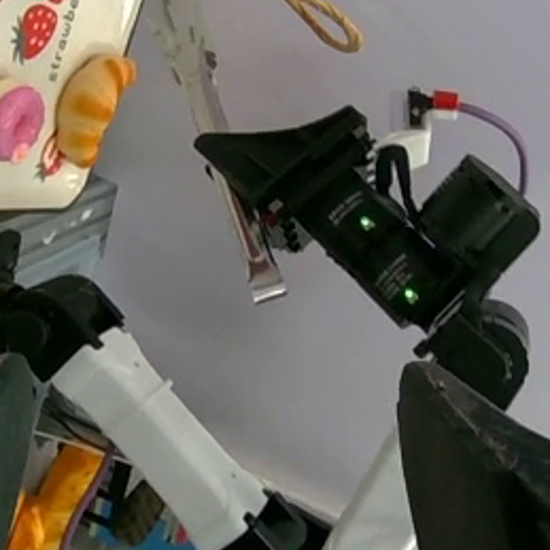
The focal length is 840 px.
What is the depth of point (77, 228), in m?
0.930
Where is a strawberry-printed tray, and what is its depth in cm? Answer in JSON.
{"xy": [71, 9], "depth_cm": 74.0}
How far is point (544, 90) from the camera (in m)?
0.786
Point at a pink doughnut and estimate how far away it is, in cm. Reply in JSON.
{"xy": [9, 113], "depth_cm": 65.7}
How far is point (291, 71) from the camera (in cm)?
86.2
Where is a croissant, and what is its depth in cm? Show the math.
Pixel: (90, 98)
Edges: (65, 156), (111, 56)
Size in the image = √((111 - 65)² + (156 - 56)²) = 110 px
Actual size ≈ 10.5 cm
Depth = focal length · actual size / size in the image = 840 · 10.5 / 110 = 80.2 cm
